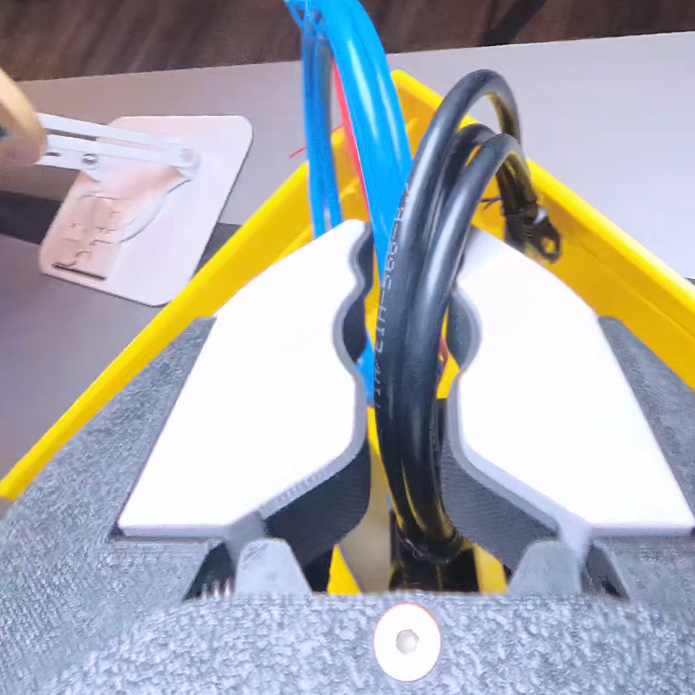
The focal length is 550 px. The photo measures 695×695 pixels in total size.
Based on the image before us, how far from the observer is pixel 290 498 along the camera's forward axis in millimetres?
71

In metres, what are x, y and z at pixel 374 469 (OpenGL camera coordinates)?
(0.014, -0.047, -0.238)

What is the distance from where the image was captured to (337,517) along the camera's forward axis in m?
0.078

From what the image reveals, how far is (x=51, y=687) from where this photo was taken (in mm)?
58

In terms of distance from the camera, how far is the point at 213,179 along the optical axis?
0.441 metres

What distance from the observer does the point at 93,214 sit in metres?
0.514

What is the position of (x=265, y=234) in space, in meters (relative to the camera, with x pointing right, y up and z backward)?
(-0.036, 0.055, -0.253)

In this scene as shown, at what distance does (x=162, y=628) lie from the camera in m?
0.058

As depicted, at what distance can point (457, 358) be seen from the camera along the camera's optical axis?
108mm

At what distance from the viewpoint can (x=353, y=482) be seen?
7.6 cm

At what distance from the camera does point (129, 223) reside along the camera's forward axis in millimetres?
477
